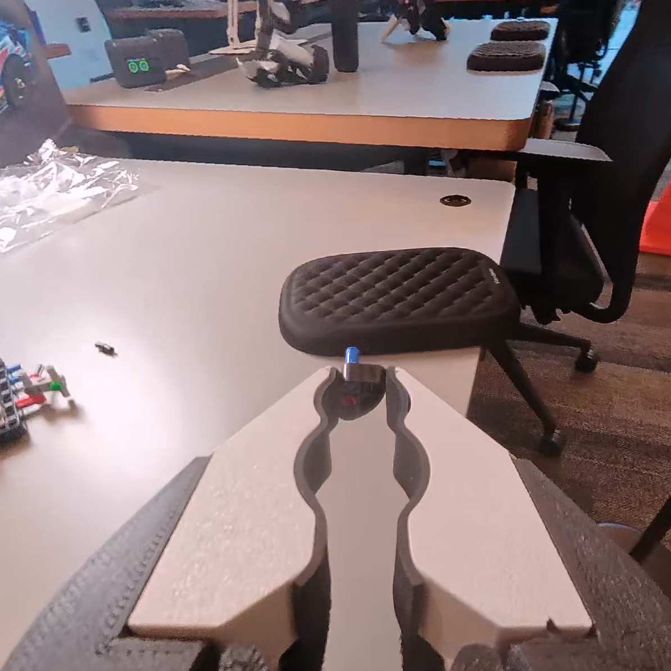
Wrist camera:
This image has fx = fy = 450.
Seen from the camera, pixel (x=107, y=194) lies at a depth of 23.9 inches.
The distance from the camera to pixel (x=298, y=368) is 12.7 inches.
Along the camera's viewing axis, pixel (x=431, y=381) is 11.8 inches out.
